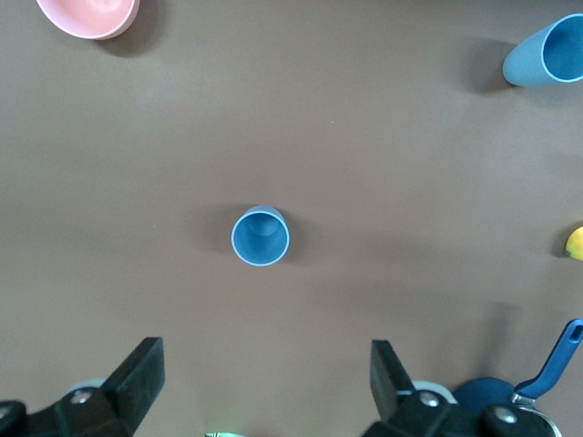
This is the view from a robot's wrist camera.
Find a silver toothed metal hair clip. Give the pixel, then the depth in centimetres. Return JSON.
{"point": null, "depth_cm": null}

From the camera, how far is pixel [260, 318], in centimetres? Return JSON.
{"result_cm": 62.5}

What's the depth to pixel [463, 366], in centimetres? Return JSON.
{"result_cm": 64.9}

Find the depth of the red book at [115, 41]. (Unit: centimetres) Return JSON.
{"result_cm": null}

